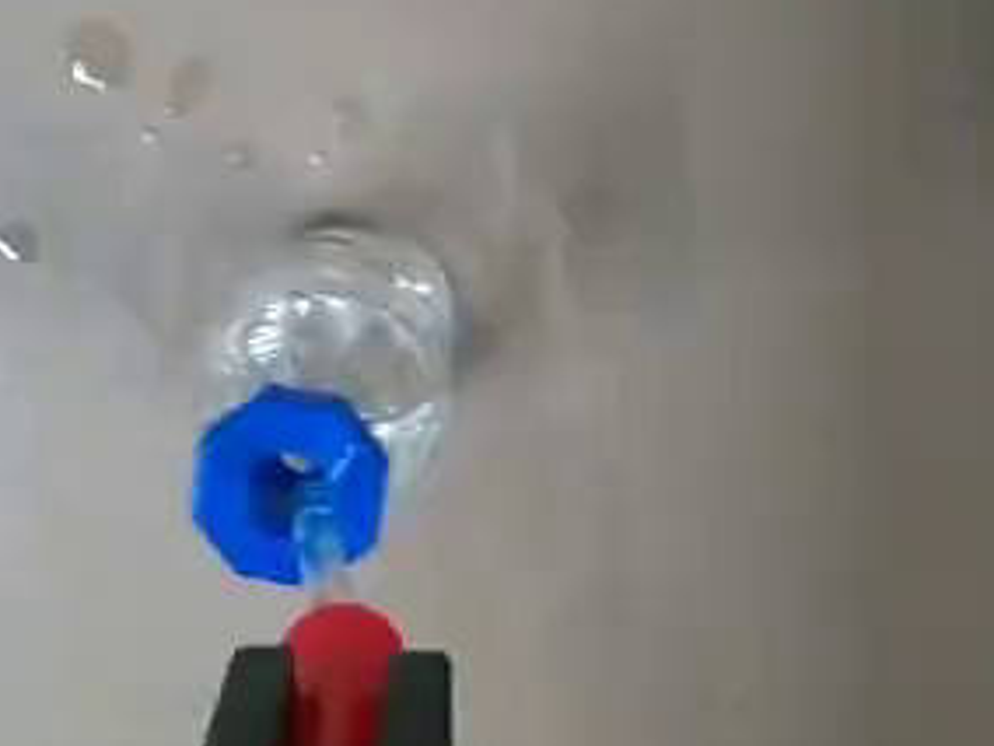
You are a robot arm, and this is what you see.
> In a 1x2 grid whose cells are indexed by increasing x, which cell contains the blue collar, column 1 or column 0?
column 0
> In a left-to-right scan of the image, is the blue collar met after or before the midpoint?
before
